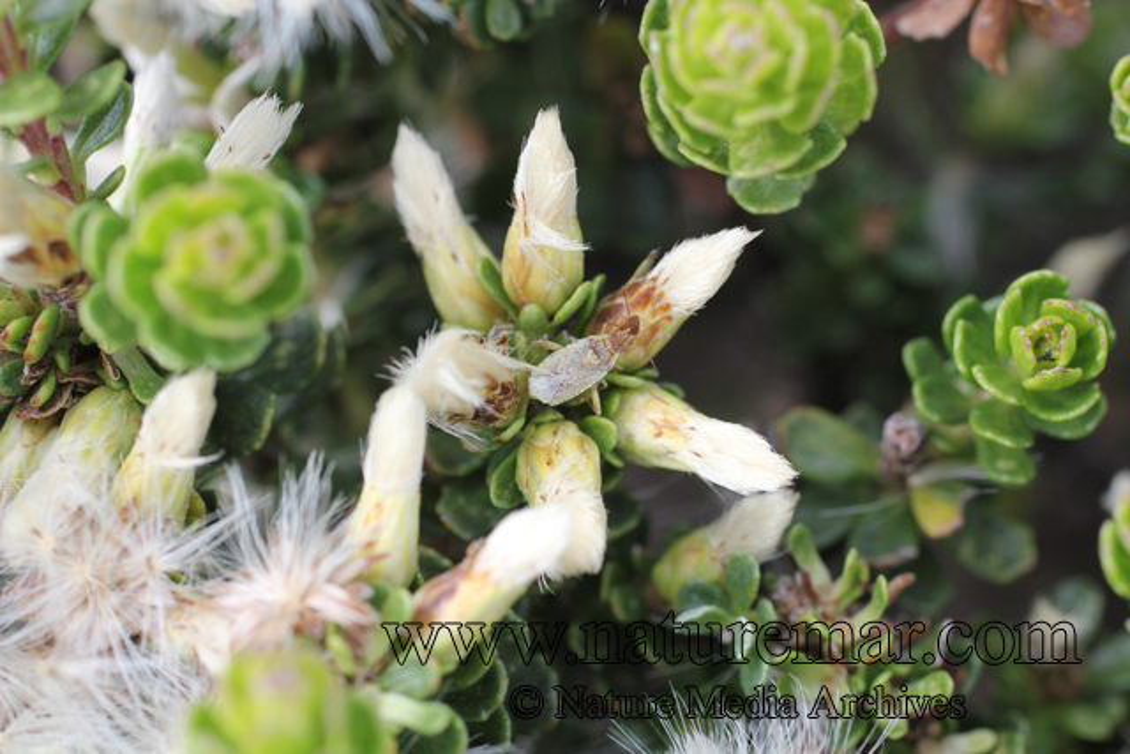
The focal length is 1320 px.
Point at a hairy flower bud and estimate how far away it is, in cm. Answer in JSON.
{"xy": [544, 221], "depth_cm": 7.0}
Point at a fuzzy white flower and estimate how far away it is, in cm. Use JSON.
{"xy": [281, 574], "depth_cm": 6.4}
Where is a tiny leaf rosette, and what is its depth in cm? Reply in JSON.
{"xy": [200, 265], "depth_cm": 5.5}
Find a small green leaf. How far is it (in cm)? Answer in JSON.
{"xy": [827, 445], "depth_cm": 8.5}
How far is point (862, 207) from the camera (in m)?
0.105
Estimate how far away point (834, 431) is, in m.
0.085
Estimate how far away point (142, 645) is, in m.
0.066
